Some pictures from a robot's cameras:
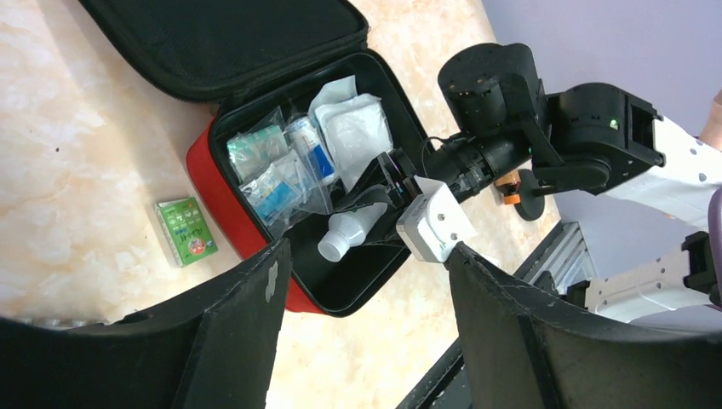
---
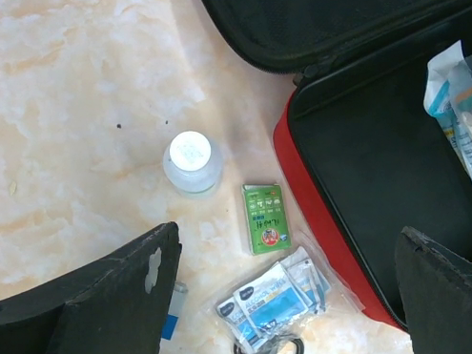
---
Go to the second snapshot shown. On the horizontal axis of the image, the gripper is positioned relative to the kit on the left.
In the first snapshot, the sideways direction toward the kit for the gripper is left.
